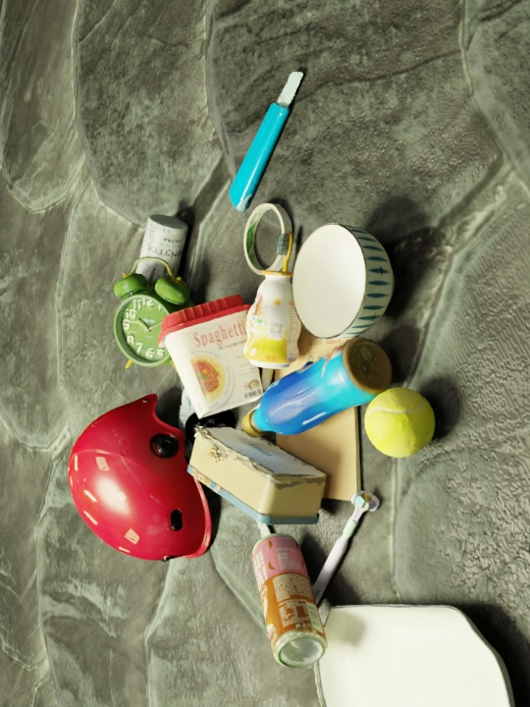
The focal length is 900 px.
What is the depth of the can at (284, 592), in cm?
97.8
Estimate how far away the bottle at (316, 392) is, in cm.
96.3
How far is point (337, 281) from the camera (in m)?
0.881
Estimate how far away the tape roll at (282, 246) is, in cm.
108.6
